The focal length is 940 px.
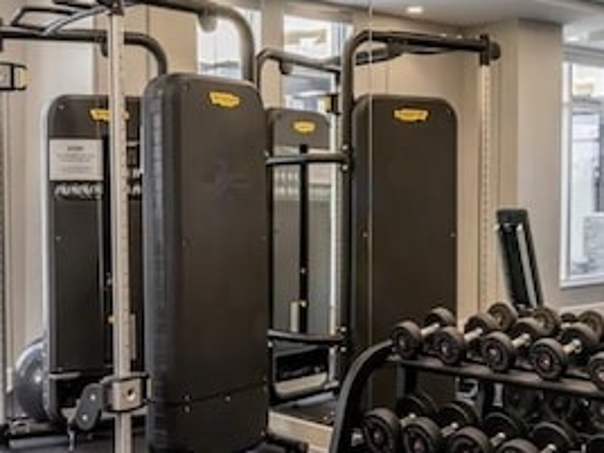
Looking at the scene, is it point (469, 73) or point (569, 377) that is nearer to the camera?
point (569, 377)

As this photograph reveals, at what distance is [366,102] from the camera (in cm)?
475

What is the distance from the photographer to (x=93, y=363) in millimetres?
5336

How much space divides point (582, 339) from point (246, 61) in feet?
8.15

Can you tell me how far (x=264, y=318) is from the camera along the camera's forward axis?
4.72 meters

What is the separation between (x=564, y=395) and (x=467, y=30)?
2.38 metres

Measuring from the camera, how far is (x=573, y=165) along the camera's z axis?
188 inches

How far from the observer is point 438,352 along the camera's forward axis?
392 centimetres

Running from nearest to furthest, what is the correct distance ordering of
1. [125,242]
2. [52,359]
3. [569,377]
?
[569,377]
[125,242]
[52,359]

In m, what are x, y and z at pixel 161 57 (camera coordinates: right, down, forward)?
(-0.72, -0.87, 4.83)

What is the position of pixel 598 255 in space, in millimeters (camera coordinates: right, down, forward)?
(1484, 146, 4653)

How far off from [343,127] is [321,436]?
1.69 m

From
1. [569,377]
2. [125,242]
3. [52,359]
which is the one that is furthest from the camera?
[52,359]

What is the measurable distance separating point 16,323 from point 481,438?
13.7ft

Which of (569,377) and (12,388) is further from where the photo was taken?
(12,388)

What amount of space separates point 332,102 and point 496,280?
5.15 ft

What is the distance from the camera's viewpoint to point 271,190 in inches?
217

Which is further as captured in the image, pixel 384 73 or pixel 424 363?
pixel 384 73

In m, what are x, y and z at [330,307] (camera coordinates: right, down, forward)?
(0.18, 0.50, 5.82)

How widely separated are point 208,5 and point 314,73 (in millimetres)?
1424

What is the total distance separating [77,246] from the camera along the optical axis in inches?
211

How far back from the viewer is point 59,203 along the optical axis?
5.32m

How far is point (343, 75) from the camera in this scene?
4730 millimetres
